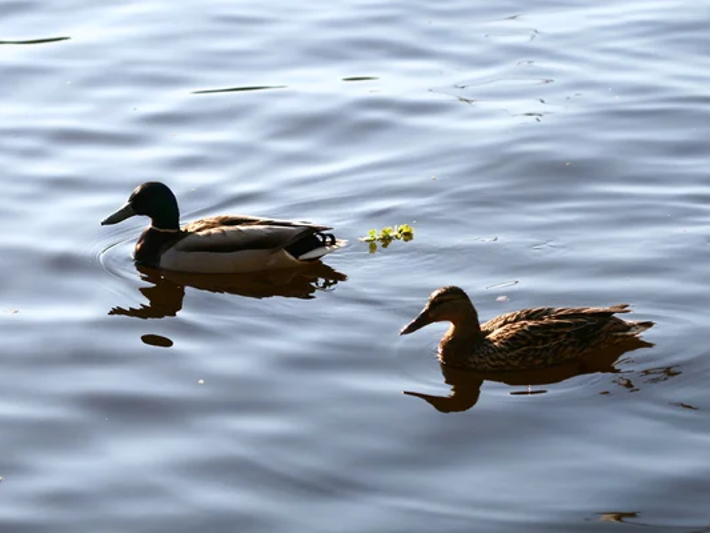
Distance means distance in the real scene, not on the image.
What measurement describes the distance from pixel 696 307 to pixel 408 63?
665 centimetres

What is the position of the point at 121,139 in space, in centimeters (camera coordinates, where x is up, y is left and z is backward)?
(122, 224, -1449)

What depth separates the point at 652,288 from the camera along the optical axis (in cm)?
1088

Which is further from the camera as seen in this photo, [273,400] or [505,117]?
[505,117]

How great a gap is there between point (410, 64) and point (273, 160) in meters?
3.08

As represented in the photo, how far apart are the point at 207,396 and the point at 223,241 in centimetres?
270

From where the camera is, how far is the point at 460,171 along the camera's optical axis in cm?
1338

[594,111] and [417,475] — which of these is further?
[594,111]

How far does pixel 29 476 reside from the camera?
8.63 m

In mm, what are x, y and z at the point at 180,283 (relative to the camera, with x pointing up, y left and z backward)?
(-132, 1386, -11981)

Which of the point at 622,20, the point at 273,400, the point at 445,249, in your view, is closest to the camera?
the point at 273,400

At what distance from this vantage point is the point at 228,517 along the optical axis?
8104 mm

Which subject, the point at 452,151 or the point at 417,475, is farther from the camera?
the point at 452,151

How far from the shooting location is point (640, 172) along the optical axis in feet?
43.1

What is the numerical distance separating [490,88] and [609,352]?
582 centimetres

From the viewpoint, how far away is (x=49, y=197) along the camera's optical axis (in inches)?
519

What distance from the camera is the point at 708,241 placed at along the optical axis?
38.2 ft

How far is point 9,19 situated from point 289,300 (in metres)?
8.25

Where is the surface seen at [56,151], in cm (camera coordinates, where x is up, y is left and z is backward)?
(109, 281, -1421)

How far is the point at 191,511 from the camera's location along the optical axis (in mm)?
8188

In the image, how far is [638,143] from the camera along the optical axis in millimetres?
13843

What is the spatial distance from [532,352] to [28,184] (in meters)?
5.55

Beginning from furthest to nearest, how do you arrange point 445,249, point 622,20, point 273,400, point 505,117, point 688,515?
point 622,20 → point 505,117 → point 445,249 → point 273,400 → point 688,515
